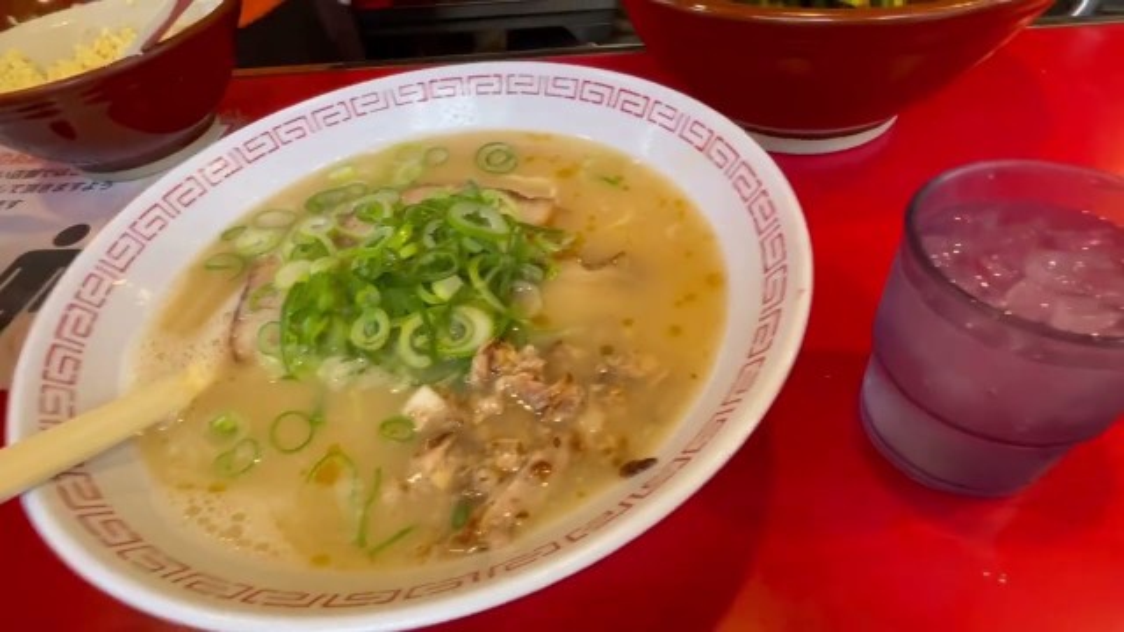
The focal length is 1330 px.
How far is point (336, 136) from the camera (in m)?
0.428
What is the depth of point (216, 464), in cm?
33.7
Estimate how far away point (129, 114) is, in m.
0.431
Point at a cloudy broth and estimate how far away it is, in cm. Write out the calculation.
Pixel: (490, 411)
Edges: (164, 485), (717, 253)
Span in pixels = sqrt((717 - 164)**2 + (485 - 253)**2) = 600 px
Physical span ~ 15.5 cm
Depth = focal length * physical span / span in pixels = 1330 * 15.5 / 600 = 34.4 cm
